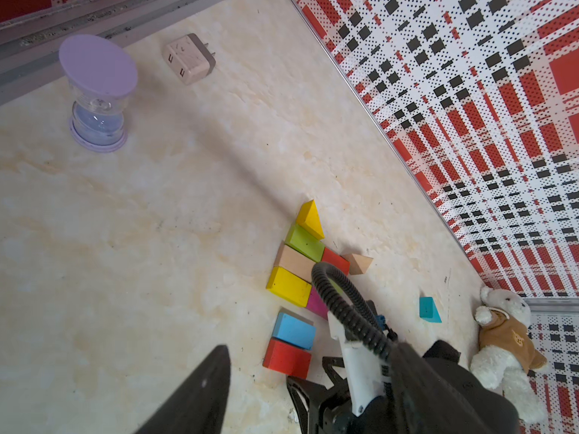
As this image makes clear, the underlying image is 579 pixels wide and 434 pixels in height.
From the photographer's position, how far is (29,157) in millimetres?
237

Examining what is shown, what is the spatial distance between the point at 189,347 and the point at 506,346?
2.506ft

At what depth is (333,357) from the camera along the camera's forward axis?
339 millimetres

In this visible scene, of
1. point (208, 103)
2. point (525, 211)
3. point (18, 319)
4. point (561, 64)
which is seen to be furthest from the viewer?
point (525, 211)

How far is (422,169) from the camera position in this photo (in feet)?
2.23

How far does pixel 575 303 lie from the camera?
698 mm

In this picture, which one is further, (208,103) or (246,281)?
(208,103)

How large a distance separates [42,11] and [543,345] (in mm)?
1270

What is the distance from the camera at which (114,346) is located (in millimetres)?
241

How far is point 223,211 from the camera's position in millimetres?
325

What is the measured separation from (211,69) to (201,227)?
7.73 inches

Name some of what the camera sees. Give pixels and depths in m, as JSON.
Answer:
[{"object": "purple hourglass", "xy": [97, 94], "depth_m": 0.189}, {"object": "plug cube", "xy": [190, 58], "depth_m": 0.315}]

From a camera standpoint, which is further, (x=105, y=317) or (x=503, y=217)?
(x=503, y=217)

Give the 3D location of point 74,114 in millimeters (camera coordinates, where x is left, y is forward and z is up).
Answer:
(184, 234, 83)

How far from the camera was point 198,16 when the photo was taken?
366 mm

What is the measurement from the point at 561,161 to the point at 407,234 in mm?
352

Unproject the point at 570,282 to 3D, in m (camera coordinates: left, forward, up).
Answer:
(-0.826, 0.676, -0.181)

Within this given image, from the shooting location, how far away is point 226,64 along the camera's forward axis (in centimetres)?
37.5
